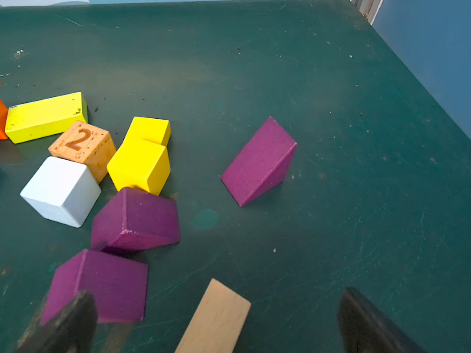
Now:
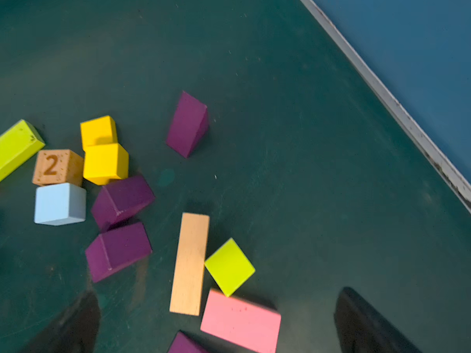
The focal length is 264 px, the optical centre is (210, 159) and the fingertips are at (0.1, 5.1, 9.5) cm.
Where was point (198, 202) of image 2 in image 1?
[238, 274]
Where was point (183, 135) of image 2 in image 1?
[248, 174]
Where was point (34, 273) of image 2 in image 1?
out of view
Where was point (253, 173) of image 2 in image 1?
[333, 272]
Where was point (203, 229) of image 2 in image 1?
[235, 322]
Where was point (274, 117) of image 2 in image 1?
[379, 206]
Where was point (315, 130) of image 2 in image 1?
[444, 251]
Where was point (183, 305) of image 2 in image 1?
out of view
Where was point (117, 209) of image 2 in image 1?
[125, 225]
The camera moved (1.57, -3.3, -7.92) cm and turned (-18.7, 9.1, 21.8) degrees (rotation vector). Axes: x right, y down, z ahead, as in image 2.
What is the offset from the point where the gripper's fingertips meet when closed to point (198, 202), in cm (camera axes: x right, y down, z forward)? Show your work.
Match in image 1: (238, 274)
Lens distortion: small
Corrected for the turn = (238, 274) rotated by (18.7, -9.1, -21.8) degrees = (218, 173)
Disparity in y = 173 - 202 = -29 px
Pixels from centre = 173 - 159 = 14 px
Depth = (focal length × move down - pixels from centre × move ahead) / disparity = (264 × (-3.3) - 14 × (-7.92)) / (-29) = (-871.2 - (-110.88)) / (-29) = -760.32 / (-29) = 26.2 cm
Right of the camera ≈ -1.2 cm
Down from the camera ≈ 3.9 cm
From the fingertips = (right, down, depth) - fingertips = (-1.2, 3.9, 26.2) - (0.1, 5.1, 9.5) = (-1.3, -1.2, 16.7) cm
Between the fingers? no
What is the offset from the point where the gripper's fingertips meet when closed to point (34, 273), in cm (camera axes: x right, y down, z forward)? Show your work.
Match in image 1: out of view, so can't triangulate
Depth by eye ≈ 24.3 cm
Right of the camera ≈ -16.3 cm
Down from the camera ≈ 9.8 cm
From the fingertips = (right, down, depth) - fingertips = (-16.3, 9.8, 24.3) - (0.1, 5.1, 9.5) = (-16.4, 4.7, 14.8) cm
Between the fingers? no
